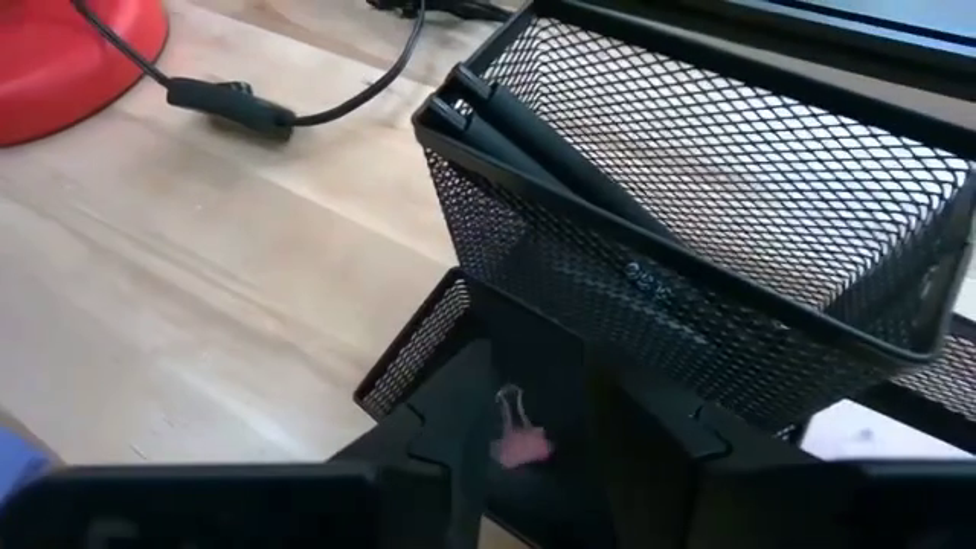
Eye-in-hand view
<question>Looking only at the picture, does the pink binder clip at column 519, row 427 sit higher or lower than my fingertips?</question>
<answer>The pink binder clip at column 519, row 427 is lower in the picture.</answer>
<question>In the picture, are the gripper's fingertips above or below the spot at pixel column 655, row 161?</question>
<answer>The gripper's fingertips appear below the spot at pixel column 655, row 161 in the picture.</answer>
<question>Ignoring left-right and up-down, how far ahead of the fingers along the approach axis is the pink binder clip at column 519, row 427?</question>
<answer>About 0.043 m along the axis.</answer>
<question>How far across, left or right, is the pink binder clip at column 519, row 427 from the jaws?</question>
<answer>It comes to 0.004 m left.</answer>
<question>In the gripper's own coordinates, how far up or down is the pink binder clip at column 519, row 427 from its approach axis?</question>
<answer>0.051 m down.</answer>
